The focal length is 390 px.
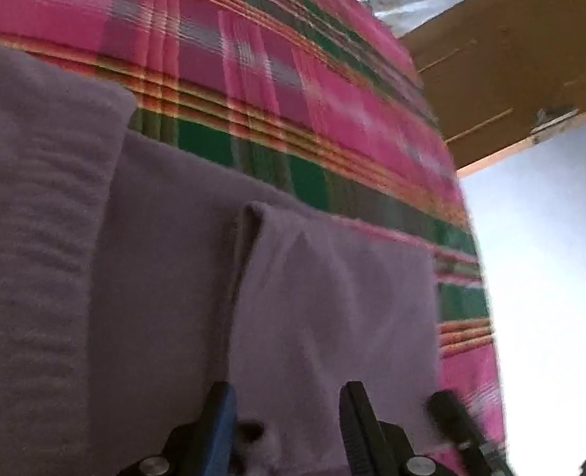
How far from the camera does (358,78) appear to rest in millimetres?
407

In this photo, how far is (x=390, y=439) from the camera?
0.088 m

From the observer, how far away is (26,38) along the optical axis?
0.468 ft

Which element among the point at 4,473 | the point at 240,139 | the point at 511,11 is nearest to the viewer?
the point at 4,473

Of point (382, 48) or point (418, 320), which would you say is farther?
point (382, 48)

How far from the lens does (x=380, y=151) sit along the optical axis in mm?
362

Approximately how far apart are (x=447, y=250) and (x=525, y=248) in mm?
1056

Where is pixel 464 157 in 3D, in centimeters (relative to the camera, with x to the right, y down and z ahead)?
(55.2, -27.5, 115.6)

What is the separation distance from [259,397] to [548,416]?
4.433 feet

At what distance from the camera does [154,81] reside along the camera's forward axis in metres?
0.194

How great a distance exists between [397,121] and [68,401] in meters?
0.437

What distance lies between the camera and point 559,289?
1.091 m

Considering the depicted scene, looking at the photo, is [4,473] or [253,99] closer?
[4,473]

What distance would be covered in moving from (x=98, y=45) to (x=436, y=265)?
33.8cm

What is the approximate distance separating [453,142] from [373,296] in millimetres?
1187

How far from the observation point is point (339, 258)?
201 millimetres

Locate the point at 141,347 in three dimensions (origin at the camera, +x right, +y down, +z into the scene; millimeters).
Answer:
(-54, 37, 124)

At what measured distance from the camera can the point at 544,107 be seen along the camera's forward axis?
0.980 metres

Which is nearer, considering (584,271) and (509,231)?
(584,271)

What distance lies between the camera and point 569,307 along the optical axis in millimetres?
1051

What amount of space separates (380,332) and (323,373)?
5.6cm

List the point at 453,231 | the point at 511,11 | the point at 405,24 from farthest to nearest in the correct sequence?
the point at 405,24 > the point at 511,11 > the point at 453,231

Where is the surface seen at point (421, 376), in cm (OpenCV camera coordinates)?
(8.6, 9.0, 23.4)
